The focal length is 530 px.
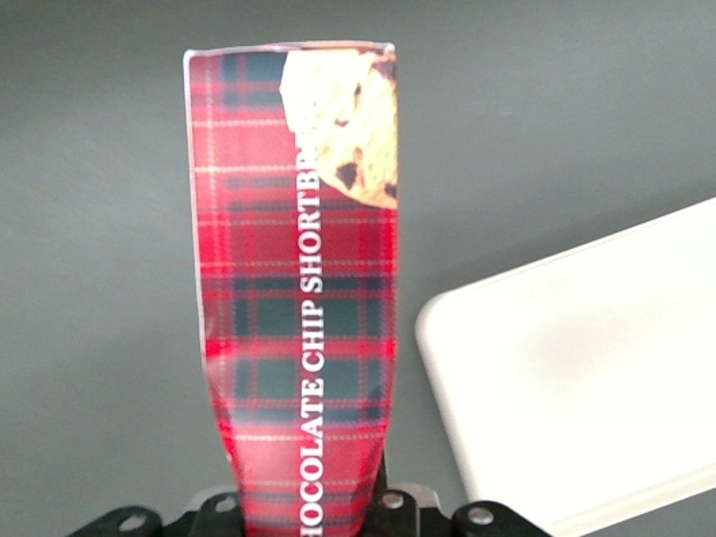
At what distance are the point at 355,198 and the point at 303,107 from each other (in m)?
0.019

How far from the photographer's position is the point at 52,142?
0.429 metres

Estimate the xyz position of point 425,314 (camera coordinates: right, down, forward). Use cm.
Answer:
(5.9, 4.0, 45.6)

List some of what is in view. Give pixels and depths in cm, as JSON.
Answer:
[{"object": "red cookie box", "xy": [303, 306], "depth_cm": 10.1}]

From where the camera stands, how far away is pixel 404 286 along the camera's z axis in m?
0.455

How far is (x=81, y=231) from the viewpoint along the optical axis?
0.433 m

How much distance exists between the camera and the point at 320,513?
4.07 inches

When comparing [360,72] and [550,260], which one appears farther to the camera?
[550,260]

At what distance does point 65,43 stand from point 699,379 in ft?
1.995

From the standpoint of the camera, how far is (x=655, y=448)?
0.461 m

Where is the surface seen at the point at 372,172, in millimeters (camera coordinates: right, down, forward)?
(3, -18, 99)

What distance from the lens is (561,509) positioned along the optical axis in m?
0.460

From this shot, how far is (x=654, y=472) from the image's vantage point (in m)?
0.461

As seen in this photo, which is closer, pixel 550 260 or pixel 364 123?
pixel 364 123

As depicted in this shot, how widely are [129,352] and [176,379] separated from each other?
0.046 meters

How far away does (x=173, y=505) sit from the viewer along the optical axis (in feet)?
1.436

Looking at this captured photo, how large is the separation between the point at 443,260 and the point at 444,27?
7.61 inches
